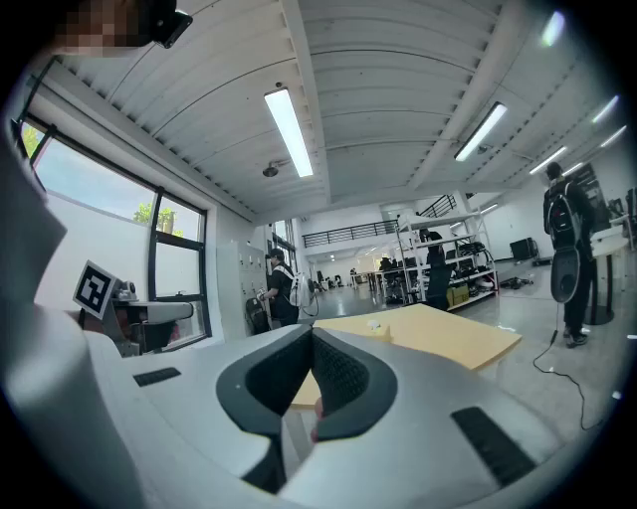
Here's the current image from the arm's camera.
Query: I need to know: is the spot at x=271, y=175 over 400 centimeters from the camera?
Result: Nope
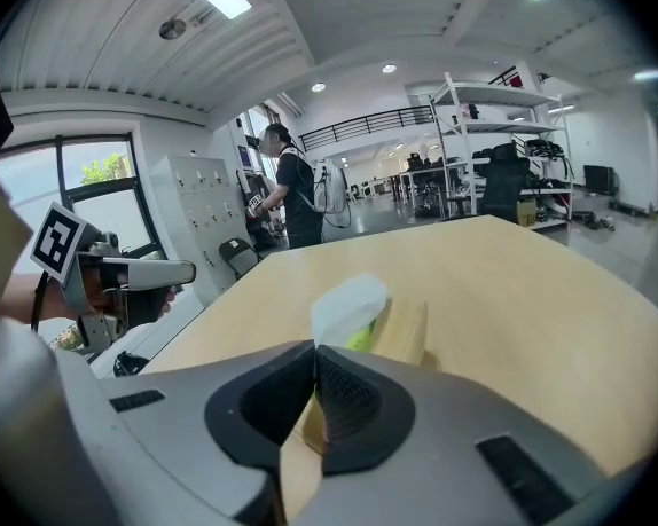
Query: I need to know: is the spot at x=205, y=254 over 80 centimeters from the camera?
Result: Yep
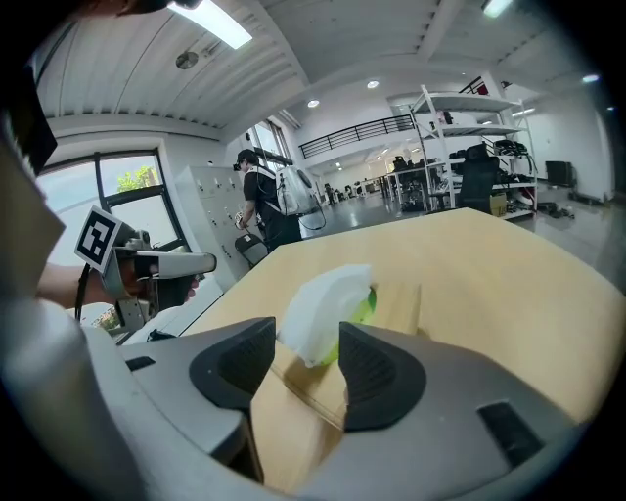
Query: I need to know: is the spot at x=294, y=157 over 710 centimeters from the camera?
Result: Nope
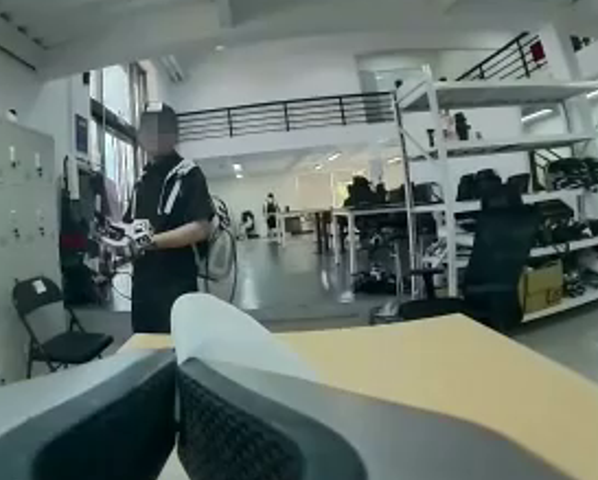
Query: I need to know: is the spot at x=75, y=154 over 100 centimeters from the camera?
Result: Yep
